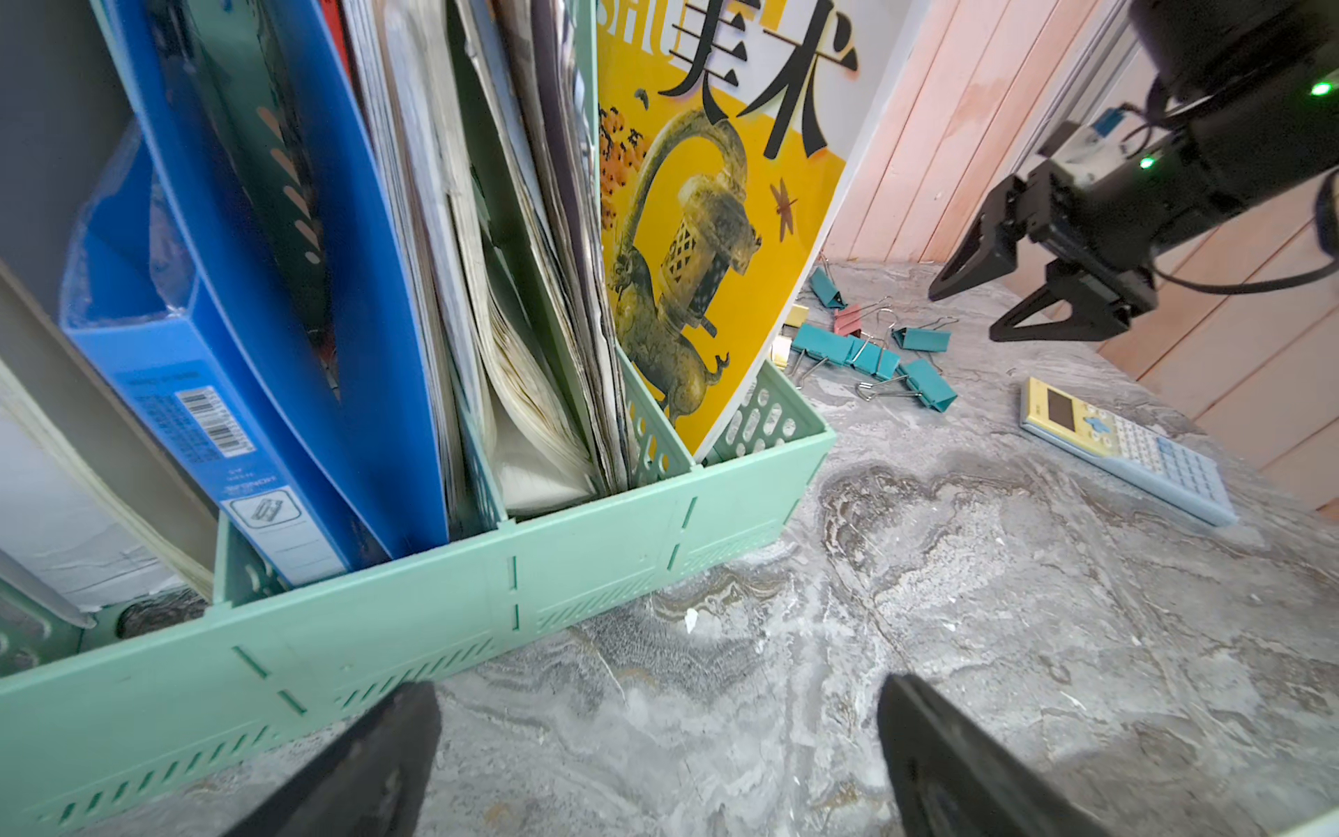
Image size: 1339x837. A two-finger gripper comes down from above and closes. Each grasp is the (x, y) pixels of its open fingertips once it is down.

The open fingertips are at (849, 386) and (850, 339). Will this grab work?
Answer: No

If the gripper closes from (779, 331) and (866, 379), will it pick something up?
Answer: Yes

